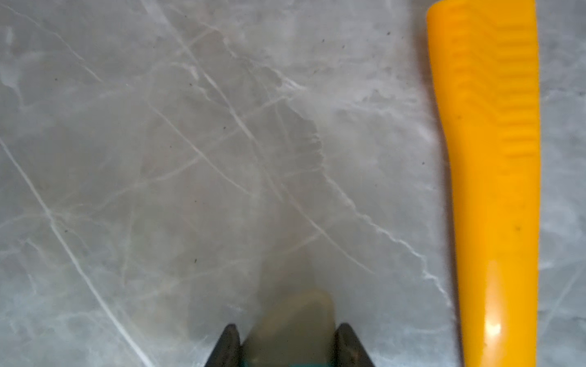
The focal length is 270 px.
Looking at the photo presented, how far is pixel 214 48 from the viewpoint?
0.12 m

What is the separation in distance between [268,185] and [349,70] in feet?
0.18

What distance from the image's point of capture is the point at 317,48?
0.12 meters

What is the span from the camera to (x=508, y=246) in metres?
0.10

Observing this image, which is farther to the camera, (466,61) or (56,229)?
(56,229)

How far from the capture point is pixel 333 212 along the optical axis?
0.11 metres

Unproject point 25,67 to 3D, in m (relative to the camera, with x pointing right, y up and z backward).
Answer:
(-0.124, 0.050, -0.123)

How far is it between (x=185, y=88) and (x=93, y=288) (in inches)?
3.61

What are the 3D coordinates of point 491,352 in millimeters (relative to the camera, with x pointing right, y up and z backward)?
(72, -58, -101)

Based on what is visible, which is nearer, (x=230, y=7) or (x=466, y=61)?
(x=466, y=61)

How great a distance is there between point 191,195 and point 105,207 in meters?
0.04

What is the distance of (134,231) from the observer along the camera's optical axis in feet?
0.39

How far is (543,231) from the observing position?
109mm

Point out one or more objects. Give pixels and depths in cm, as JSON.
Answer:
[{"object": "yellow ribbed plastic handle", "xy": [490, 198], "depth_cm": 9.8}]

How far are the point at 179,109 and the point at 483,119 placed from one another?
0.12 metres

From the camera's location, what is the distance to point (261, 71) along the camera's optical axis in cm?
11.7

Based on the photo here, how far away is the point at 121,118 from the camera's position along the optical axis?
4.72 inches
